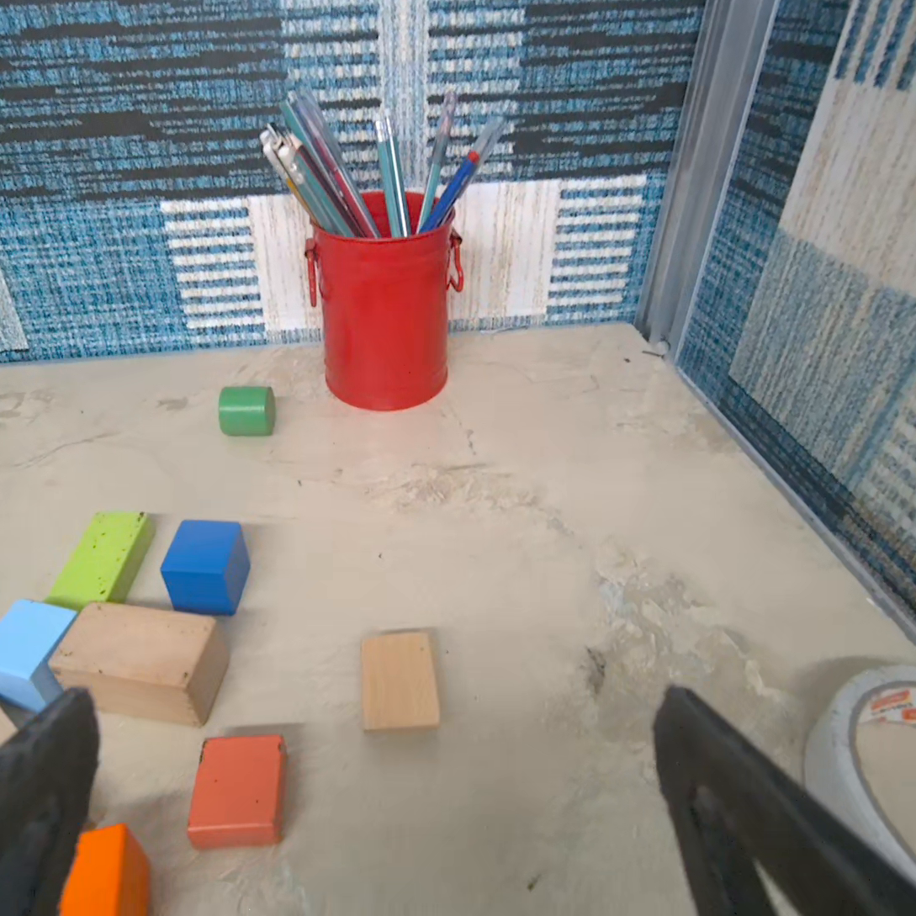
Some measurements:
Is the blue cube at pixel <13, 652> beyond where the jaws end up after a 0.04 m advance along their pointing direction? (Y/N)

Y

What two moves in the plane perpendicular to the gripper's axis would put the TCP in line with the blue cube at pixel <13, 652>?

Go 0.146 m to the left and 0.093 m down.

